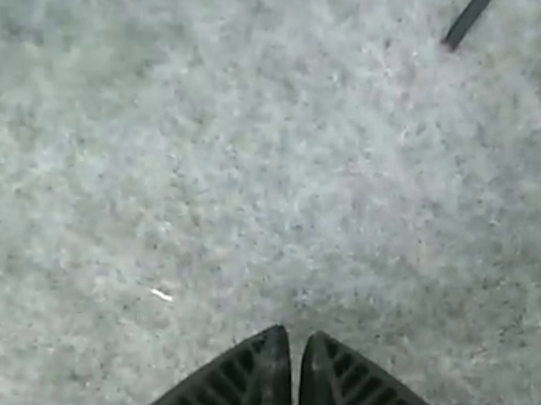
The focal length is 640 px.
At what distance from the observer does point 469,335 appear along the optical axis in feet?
0.467

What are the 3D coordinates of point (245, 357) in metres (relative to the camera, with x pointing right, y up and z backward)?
(-0.005, -0.029, -0.118)

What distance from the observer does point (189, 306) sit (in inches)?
5.43

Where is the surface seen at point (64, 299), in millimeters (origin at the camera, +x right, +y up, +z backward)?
(-43, -20, -136)

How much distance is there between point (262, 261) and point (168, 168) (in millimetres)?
28

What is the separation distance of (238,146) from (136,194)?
0.024 meters

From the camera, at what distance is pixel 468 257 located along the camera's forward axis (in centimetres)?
14.3

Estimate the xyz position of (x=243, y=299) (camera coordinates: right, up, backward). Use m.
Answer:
(-0.006, -0.021, -0.139)

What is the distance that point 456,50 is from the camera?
5.68 inches

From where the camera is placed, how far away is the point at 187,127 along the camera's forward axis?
0.139m

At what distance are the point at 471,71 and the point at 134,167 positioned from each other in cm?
7.7

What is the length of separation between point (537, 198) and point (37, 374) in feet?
0.380

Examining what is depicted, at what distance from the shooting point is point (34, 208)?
0.137 metres

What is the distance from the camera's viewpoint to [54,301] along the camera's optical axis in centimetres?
13.6

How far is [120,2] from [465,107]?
0.078 m

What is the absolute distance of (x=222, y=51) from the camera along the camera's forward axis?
140 mm

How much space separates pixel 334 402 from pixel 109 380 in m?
0.054

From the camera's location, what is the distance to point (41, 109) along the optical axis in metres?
0.138
